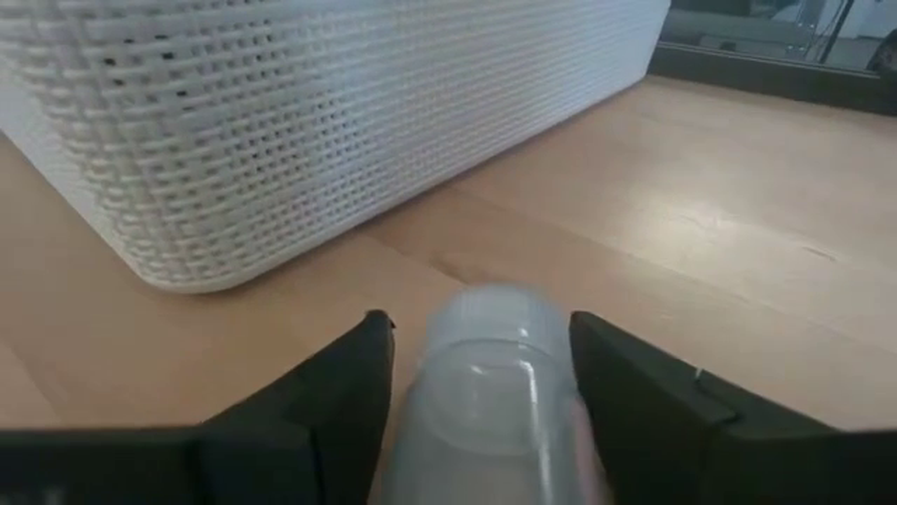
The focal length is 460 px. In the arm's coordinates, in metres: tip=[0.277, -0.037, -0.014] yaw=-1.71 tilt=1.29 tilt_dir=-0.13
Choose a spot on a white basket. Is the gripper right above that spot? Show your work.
White basket: at (437, 79)
Where the gripper would land: (491, 342)
Error right in the picture ≈ -0.014 m
Error up in the picture ≈ 0.075 m
Picture right, in the arm's axes = (cos(yaw), sin(yaw)) = (cos(-1.71), sin(-1.71)) = (-0.139, -0.990)
Picture up, in the arm's axes = (-sin(yaw), cos(yaw)) = (0.990, -0.139)
Move = error right · picture right + error up · picture up = -0.014 · (-0.139, -0.990) + 0.075 · (0.990, -0.139) = (0.076, 0.003) m
Target = tip + move = (0.277, -0.037) + (0.076, 0.003) = (0.353, -0.034) m
Length of the move = √(0.076² + 0.003²) = 0.076 m
Lined up (within 0.02 m)? 0.076 ≥ 0.02, so no
